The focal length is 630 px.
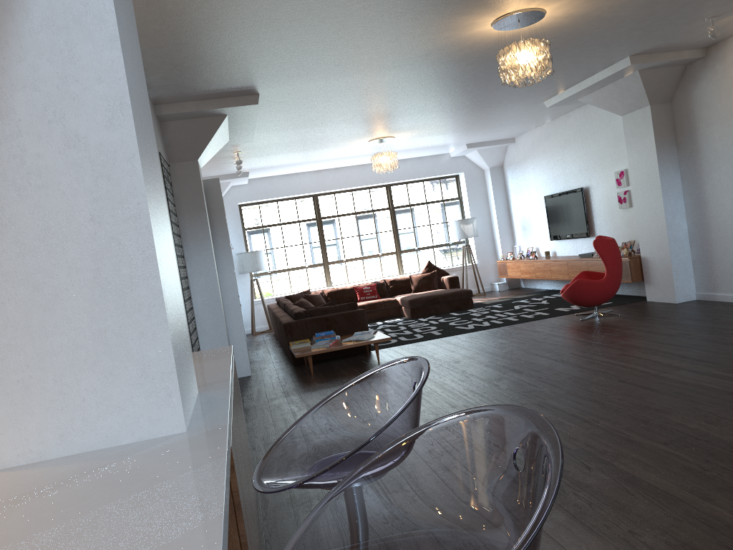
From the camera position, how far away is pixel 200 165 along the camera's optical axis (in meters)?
7.31

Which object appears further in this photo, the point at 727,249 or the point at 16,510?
the point at 727,249

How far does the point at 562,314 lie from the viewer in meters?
8.68

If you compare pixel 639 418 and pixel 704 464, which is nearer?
pixel 704 464

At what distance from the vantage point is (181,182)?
6885mm

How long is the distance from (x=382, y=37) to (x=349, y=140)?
15.3 feet

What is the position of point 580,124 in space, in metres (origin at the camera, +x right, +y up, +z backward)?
(3.41, 2.41, -10.14)

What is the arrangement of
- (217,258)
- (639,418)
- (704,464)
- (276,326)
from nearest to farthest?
(704,464)
(639,418)
(217,258)
(276,326)

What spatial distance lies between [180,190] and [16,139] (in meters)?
5.22

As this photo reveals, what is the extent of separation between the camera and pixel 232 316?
7.65 meters

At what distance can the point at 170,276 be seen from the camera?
2146 millimetres

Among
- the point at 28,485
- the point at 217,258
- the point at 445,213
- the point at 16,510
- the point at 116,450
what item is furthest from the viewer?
the point at 445,213

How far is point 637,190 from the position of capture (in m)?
8.53

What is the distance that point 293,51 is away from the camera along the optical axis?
17.0 feet

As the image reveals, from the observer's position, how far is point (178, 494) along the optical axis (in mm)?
1361

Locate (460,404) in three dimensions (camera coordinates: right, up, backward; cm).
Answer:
(73, -101, -495)

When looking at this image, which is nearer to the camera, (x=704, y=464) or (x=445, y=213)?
(x=704, y=464)

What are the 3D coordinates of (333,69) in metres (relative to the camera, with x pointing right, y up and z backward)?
(-0.31, 1.90, -5.88)

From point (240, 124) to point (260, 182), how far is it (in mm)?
5395

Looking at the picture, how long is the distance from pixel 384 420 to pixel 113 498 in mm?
713

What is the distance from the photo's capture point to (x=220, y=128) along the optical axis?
677 cm

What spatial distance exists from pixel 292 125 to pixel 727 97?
5.11m

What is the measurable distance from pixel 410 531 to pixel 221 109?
582 cm
